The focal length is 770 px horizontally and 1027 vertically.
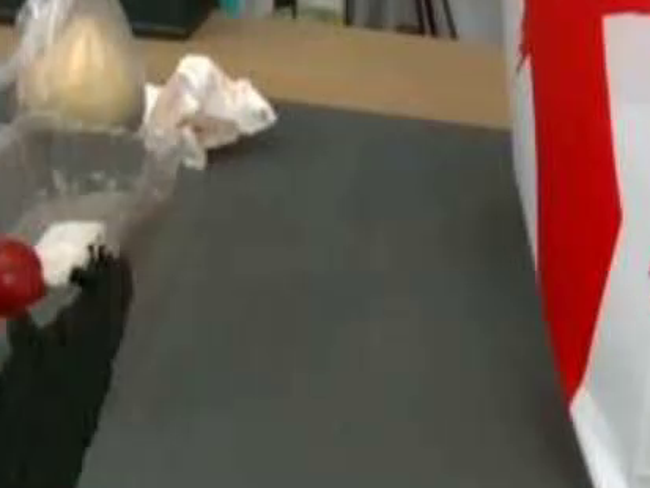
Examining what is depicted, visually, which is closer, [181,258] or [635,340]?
[635,340]

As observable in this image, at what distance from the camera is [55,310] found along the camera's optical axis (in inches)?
3.92

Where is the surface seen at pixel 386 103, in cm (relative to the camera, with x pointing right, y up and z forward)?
(5.2, 8.8, 64.1)

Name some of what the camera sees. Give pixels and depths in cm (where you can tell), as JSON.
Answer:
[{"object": "crumpled tissue", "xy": [208, 104], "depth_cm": 50.9}, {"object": "knotted clear bag", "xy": [77, 38]}]

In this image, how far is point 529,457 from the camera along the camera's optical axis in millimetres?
294

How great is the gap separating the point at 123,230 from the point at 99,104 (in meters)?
0.14

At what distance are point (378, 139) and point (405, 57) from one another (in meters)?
0.21

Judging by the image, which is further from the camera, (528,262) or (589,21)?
(528,262)

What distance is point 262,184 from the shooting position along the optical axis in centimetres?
48.4

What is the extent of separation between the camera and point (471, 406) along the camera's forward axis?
31.8 cm

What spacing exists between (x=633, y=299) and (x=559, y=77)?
0.210ft

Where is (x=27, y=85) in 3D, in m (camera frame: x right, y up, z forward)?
(-0.194, 0.077, 0.518)

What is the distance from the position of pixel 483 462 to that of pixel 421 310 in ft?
0.31

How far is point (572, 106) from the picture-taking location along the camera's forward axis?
0.26 metres

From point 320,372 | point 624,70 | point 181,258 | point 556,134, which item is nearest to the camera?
point 624,70

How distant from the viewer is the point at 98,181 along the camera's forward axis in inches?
18.06

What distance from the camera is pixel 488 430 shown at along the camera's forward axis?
30.5 cm

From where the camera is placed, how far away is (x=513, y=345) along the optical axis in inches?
14.04
